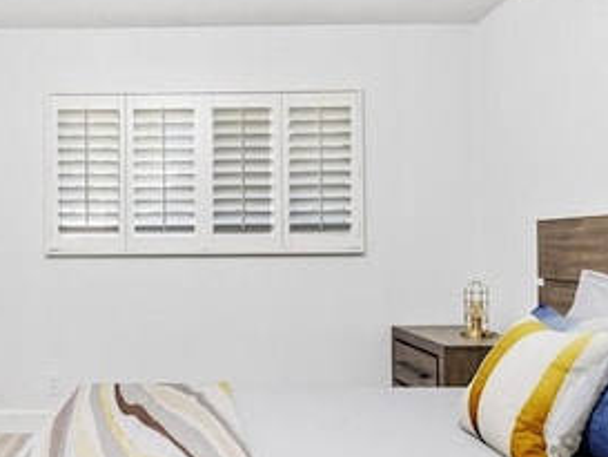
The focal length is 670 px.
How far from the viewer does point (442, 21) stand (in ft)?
14.4

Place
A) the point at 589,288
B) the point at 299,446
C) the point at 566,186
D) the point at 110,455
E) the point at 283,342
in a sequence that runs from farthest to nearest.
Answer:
the point at 283,342 > the point at 566,186 > the point at 589,288 > the point at 299,446 > the point at 110,455

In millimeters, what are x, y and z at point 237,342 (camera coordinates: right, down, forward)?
(-426, 703, 4127)

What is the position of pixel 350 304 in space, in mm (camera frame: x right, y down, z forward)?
(256, 471, 4257)

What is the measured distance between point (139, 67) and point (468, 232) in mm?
2255

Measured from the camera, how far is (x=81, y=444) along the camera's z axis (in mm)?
1657

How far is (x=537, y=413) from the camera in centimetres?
187

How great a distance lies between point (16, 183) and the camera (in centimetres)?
392

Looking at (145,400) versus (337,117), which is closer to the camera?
(145,400)

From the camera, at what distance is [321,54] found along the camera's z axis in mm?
4293

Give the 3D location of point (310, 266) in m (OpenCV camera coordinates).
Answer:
(0.01, 0.24, 4.23)

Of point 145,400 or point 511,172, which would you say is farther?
point 511,172

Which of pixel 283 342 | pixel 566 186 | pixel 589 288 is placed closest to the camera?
pixel 589 288

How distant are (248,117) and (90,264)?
1.33m

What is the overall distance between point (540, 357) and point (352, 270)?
230 cm

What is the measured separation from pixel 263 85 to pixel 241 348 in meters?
1.62

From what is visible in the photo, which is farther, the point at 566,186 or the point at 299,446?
the point at 566,186

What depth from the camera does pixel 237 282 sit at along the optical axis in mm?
4139

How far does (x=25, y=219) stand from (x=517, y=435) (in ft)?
10.2

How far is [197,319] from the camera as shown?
13.4 ft

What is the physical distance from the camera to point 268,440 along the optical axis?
192cm

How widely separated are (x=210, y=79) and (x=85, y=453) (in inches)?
117

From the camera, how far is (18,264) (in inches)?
154
